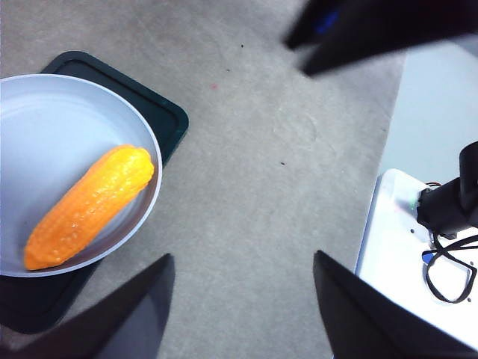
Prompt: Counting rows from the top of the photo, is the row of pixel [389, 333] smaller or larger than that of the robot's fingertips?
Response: larger

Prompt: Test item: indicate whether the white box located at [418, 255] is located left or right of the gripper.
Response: right

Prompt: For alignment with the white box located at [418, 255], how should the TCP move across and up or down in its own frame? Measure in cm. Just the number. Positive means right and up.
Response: 22.0, -17.0

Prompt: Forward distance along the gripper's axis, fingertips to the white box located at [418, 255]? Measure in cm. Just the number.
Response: 26.7

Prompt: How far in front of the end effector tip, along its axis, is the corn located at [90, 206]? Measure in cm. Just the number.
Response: 16.4

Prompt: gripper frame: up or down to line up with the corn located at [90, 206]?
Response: down

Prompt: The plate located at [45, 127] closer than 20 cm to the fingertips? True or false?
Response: false

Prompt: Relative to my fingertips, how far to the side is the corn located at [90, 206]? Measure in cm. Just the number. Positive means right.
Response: -13.4

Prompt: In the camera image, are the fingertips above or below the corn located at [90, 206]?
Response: below

